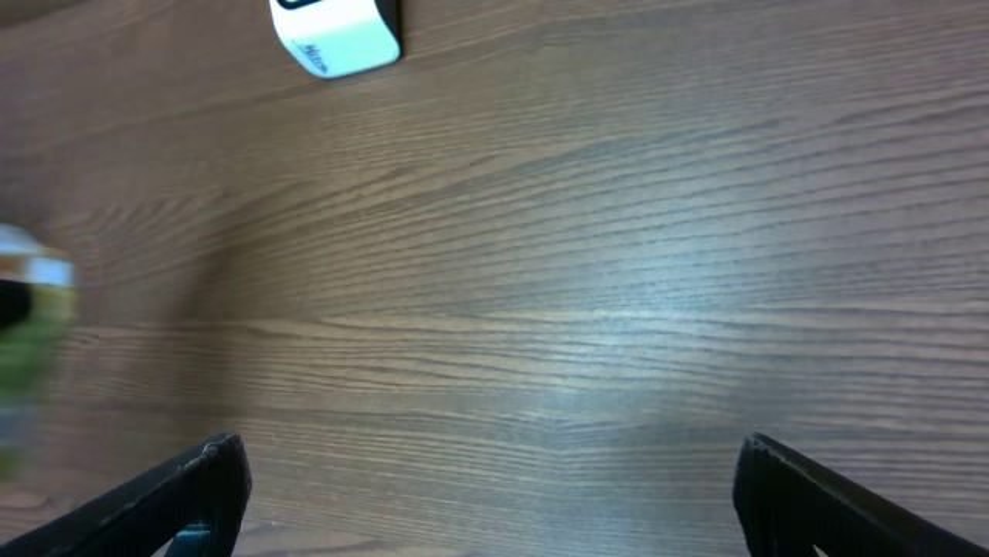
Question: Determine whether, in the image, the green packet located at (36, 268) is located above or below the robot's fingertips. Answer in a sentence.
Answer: The green packet located at (36, 268) appears above the robot's fingertips in the image.

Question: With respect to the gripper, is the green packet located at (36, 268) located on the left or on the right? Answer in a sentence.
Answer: Relative to my fingers, the green packet located at (36, 268) is on my left.

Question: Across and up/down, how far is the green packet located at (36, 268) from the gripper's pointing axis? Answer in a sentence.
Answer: The alignment correction needed for the green packet located at (36, 268) in the gripper frame is 0.246 m left and 0.036 m down.

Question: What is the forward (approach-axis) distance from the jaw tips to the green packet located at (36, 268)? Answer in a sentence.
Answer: The approach depth from the fingertips to the green packet located at (36, 268) is about 0.172 m.

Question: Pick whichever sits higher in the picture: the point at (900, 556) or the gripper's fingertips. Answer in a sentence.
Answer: In the picture, the gripper's fingertips appear higher than the point at (900, 556).

